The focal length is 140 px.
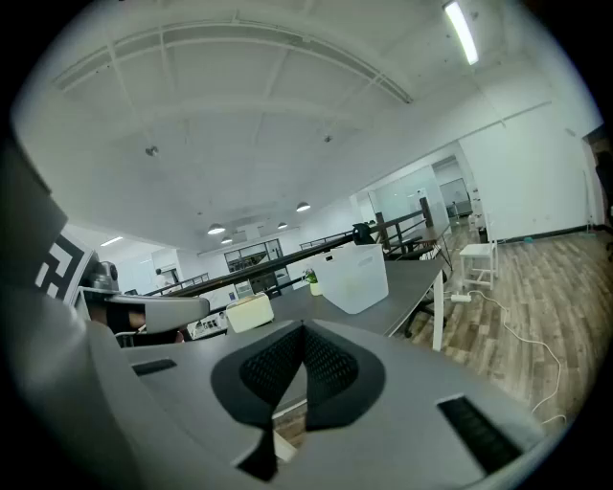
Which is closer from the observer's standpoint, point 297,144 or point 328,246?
point 328,246

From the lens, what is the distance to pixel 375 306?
54.7 centimetres

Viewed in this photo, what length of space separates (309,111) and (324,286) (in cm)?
336.9

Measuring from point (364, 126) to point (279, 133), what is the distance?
2.271 m

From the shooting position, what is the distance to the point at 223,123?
2.063 m

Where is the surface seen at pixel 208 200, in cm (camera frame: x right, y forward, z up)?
(-317.1, 401.3, 140.8)

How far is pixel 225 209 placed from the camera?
493.3cm

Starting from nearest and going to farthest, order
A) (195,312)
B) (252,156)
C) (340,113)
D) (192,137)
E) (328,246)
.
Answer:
1. (195,312)
2. (328,246)
3. (192,137)
4. (340,113)
5. (252,156)

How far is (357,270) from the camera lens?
1.754 ft

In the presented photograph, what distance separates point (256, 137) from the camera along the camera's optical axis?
8.850 feet

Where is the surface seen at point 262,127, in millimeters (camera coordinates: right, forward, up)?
(-938, 2509, 2478)

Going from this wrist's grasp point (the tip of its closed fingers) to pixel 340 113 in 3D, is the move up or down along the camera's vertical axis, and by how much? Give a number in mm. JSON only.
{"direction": "up", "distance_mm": 2991}

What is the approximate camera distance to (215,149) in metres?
2.535

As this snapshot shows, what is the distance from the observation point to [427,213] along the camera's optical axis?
274.1cm

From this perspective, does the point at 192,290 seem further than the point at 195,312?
Yes

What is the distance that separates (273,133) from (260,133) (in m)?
0.310

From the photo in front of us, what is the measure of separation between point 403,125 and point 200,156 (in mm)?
4709

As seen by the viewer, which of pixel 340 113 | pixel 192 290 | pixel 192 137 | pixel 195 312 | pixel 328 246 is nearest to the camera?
pixel 195 312

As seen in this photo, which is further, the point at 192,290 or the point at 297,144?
the point at 297,144

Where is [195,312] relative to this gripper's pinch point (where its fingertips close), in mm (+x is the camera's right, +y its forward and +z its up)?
(-119, 25, -25)

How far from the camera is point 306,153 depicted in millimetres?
3780

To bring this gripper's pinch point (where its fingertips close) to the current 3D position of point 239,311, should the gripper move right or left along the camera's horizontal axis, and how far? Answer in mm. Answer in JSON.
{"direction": "left", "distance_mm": 301}

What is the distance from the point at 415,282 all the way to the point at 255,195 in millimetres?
5370

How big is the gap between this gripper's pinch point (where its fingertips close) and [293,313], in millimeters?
689

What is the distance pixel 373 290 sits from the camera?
0.551 meters

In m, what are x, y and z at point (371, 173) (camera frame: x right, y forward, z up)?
(1.810, 3.658, 2.000)

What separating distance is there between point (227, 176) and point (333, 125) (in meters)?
3.092
